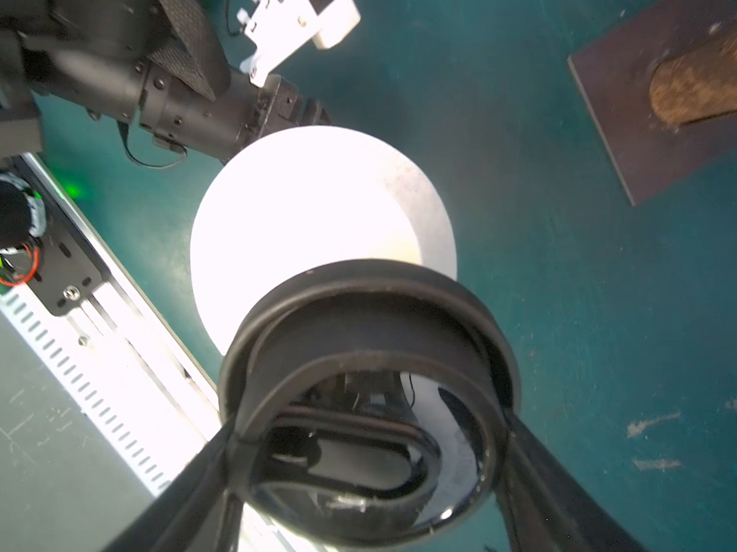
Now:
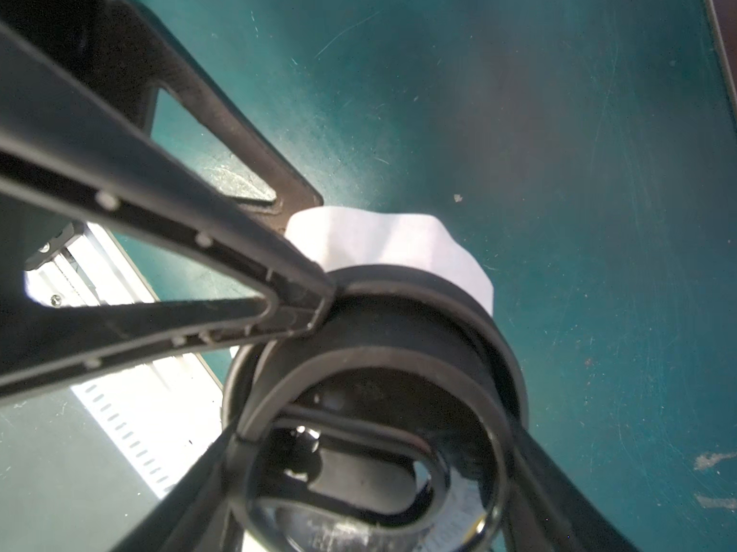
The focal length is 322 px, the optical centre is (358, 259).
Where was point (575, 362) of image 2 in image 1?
[521, 355]
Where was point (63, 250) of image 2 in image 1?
[89, 297]
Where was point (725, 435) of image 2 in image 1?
[647, 404]
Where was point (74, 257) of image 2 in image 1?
[99, 302]
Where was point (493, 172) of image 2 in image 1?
hidden
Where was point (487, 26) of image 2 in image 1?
[424, 103]
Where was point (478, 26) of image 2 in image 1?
[417, 104]
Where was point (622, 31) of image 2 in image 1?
[521, 102]
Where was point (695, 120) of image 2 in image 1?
[582, 161]
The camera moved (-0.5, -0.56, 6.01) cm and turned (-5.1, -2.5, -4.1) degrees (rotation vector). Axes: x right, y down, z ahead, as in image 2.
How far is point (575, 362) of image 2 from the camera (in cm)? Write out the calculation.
In image 1: (521, 355)
Lens distortion: small
With the camera's turn undone = (521, 355) rotated by (5.1, 2.5, 4.1) degrees = (529, 338)
Disparity in x = 529 - 575 = -46 px
Pixels from centre = 529 - 358 = 171 px
Depth = (focal length * move right - pixels from centre * move ahead) / disparity = (322 * (-0.5) - 171 * 6.01) / (-46) = (-161 - 1027.71) / (-46) = -1188.71 / (-46) = 25.8 cm
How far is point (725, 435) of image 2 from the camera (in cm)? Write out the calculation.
In image 1: (647, 404)
Lens distortion: small, but non-square pixels can throw off triangulation
Depth: about 26.4 cm
